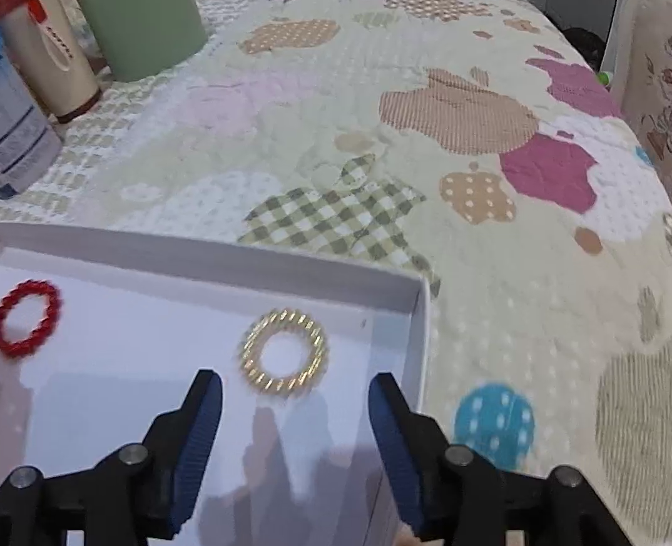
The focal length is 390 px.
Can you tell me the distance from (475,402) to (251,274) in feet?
0.405

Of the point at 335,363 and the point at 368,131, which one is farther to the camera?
the point at 368,131

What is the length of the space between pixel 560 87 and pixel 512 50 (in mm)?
76

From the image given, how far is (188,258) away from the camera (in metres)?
0.188

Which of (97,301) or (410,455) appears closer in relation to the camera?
(410,455)

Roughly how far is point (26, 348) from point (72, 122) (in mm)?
290

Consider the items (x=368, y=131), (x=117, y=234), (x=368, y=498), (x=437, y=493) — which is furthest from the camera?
(x=368, y=131)

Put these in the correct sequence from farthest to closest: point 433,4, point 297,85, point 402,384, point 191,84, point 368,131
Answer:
point 433,4
point 191,84
point 297,85
point 368,131
point 402,384

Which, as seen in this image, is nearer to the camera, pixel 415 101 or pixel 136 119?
pixel 415 101

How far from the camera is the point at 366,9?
407 millimetres

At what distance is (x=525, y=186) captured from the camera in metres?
0.224

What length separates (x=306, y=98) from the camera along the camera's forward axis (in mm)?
292

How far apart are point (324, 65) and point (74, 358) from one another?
0.317m

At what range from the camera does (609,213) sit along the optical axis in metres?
0.209

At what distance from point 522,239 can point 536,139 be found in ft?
0.342

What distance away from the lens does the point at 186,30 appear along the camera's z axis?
354 mm

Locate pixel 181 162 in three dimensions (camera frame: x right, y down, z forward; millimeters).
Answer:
(-114, -84, 263)

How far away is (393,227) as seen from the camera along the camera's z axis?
21.3 cm

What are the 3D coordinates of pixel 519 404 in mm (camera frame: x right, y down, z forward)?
(87, 59, 156)

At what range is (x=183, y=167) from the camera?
26.0 cm

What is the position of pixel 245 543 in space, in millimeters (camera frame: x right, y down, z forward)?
(-35, 114, 129)

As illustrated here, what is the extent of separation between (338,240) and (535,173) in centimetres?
14.7

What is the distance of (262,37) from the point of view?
0.377m
